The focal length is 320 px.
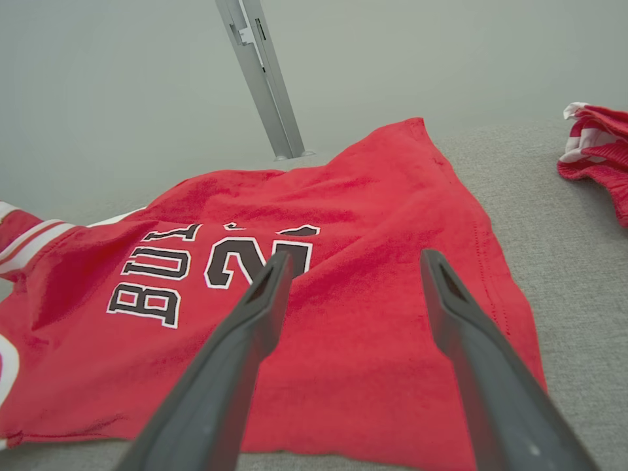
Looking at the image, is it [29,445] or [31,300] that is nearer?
[29,445]

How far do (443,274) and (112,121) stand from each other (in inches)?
34.24

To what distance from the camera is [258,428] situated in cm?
16.2

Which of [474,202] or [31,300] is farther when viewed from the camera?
[31,300]

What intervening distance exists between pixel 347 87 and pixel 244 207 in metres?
0.436

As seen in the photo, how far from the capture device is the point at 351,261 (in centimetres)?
20.7

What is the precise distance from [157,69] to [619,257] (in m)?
0.780

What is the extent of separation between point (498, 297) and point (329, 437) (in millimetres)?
113

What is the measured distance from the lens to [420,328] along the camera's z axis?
6.81 inches

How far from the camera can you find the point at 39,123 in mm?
788

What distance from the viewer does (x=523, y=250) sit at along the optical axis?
197 millimetres

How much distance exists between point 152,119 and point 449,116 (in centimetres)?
63.9

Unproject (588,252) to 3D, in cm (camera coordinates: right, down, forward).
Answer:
(17.1, 1.0, 18.3)

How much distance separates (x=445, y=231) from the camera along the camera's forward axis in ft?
0.697

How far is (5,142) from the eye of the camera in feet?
2.752

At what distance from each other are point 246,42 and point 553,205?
0.595 metres

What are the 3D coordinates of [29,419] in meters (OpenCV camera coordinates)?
(-0.164, 0.106, 0.191)

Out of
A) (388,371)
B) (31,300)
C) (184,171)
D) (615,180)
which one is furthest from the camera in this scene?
(184,171)

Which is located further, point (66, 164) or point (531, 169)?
point (66, 164)

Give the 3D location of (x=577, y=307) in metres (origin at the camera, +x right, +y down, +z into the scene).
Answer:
(0.143, 0.039, 0.160)

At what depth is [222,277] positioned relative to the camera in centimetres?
24.0

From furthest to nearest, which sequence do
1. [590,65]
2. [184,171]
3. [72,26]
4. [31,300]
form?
[184,171] > [72,26] > [590,65] > [31,300]

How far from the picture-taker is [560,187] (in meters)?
0.234
